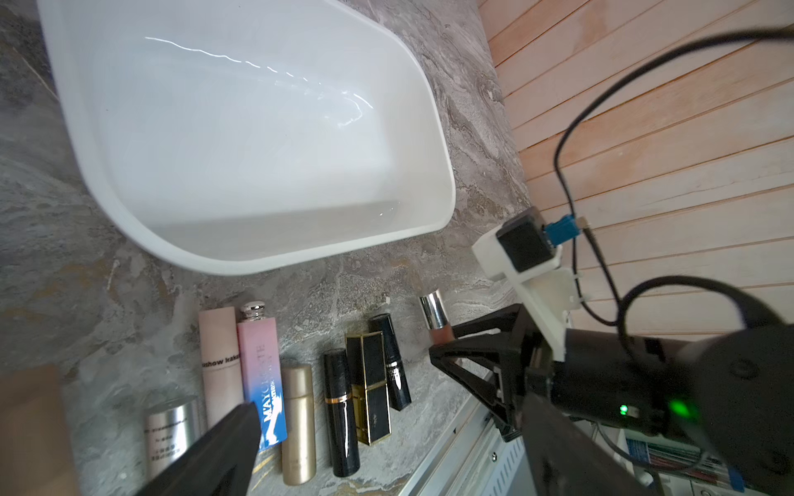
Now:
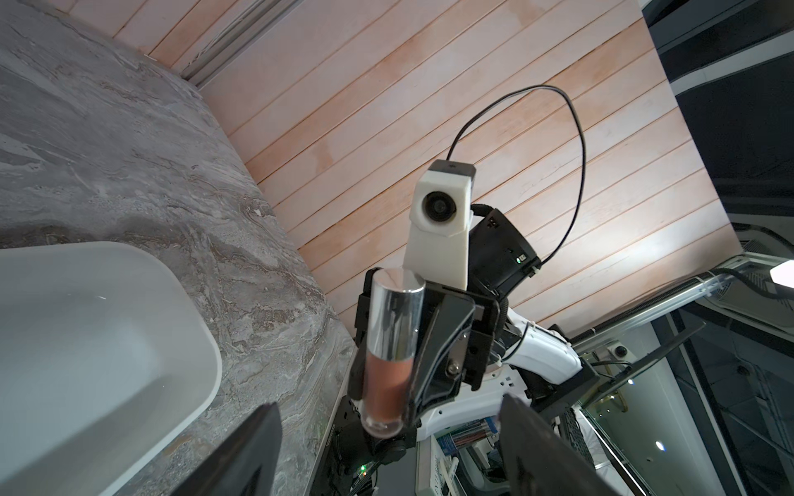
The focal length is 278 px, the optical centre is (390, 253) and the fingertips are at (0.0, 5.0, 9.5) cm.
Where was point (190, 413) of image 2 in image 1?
[411, 227]
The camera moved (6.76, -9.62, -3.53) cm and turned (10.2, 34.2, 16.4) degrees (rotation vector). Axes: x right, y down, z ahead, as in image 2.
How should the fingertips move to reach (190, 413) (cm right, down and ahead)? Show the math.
In image 1: (411, 227)
Lens distortion: small, but non-square pixels can throw off triangulation
Estimated depth ≈ 23.6 cm
Right of the camera ≈ -17.0 cm
Down from the camera ≈ 12.7 cm
Offset = (right, down, depth) - fingertips = (-17.0, 12.7, 23.6) - (0.0, 5.0, 9.5) = (-17.0, 7.7, 14.1) cm
Would the fingertips close on that exact spot? no
